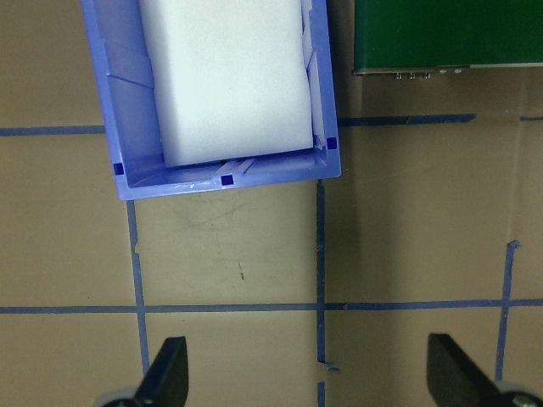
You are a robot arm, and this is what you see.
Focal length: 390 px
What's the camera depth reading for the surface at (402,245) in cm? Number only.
49.9
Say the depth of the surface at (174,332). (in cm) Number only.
53.6
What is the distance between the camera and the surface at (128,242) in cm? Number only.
51.1
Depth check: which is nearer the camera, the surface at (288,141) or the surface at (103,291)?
surface at (288,141)
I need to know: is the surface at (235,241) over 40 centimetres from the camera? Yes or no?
yes
